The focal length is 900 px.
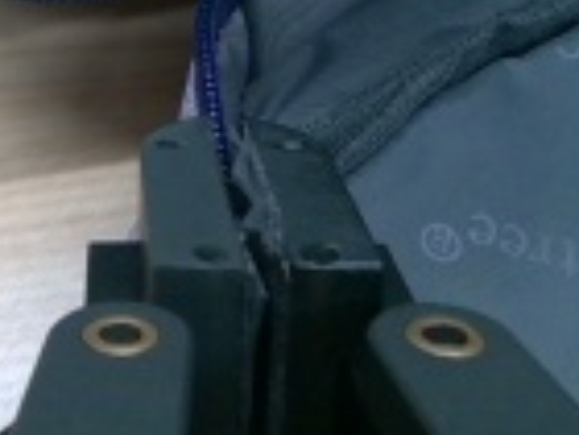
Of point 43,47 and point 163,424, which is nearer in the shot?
point 163,424

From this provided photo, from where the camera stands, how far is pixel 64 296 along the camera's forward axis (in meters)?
0.14

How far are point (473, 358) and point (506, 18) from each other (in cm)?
10.0

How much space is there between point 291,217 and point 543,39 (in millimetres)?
92

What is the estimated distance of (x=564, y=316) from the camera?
0.13 metres

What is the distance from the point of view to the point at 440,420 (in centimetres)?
6.8

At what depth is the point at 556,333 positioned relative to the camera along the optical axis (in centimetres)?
12.7

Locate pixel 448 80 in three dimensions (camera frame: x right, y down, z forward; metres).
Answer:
(0.026, -0.023, 0.156)

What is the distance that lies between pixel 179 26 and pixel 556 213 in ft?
0.23

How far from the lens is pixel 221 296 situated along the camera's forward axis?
3.28 inches

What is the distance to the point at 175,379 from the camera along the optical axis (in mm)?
69

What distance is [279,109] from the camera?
156 millimetres

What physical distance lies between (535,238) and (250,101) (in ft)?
0.16

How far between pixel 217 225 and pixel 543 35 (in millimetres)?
96

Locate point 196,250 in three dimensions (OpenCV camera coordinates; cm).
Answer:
(-0.9, 0.3, 8.6)

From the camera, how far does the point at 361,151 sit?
144mm

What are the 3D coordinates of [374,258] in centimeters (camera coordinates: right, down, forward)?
(0.7, 0.4, 8.4)

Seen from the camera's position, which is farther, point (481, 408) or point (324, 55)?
point (324, 55)

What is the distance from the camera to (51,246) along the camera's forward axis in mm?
140

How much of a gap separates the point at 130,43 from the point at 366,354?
98 mm
